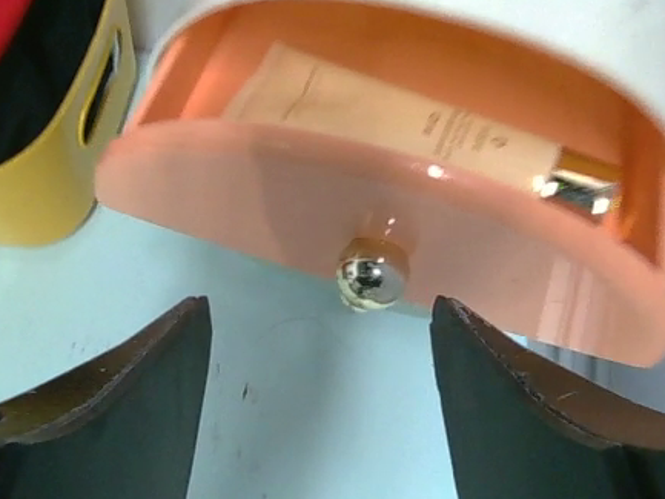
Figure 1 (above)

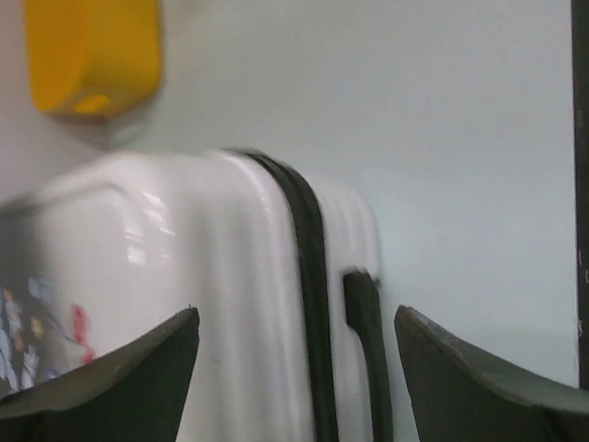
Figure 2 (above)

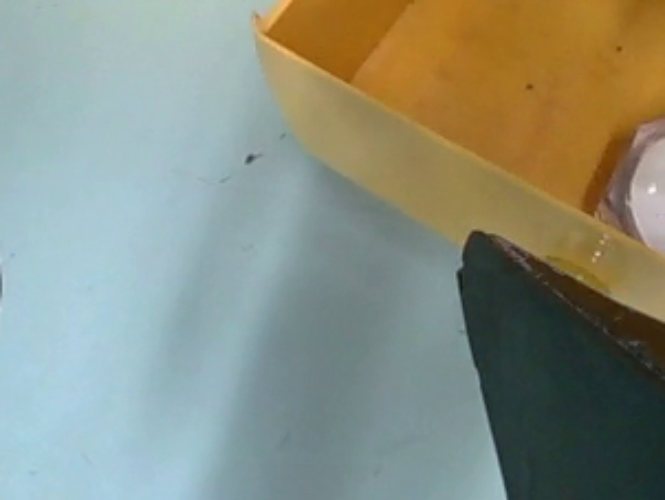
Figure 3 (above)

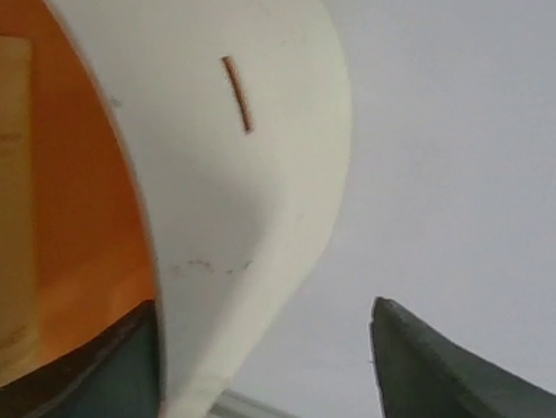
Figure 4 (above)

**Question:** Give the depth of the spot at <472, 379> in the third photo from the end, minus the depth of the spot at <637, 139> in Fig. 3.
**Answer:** -19.7cm.

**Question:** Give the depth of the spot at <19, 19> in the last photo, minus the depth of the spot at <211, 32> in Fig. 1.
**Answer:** -7.2cm.

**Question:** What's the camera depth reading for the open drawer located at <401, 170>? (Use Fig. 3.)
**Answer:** 26.1cm.

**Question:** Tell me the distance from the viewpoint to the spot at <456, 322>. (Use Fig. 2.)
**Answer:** 31.9cm.

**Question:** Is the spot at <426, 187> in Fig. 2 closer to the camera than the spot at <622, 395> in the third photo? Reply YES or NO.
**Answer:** NO.

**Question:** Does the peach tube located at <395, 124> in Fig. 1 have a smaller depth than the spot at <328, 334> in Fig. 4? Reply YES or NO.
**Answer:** YES.

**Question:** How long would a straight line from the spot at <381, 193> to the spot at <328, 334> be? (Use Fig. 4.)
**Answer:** 8.8cm.

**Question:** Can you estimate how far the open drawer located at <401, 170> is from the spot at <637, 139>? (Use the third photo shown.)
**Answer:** 7.1cm.

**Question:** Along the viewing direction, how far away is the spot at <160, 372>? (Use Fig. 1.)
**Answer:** 10.4cm.

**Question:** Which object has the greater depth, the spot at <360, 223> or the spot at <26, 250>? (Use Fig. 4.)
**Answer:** The spot at <360, 223>.

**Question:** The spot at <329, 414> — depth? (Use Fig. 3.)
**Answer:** 37.9cm.

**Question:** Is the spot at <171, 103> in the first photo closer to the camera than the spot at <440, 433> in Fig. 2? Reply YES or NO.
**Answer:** NO.

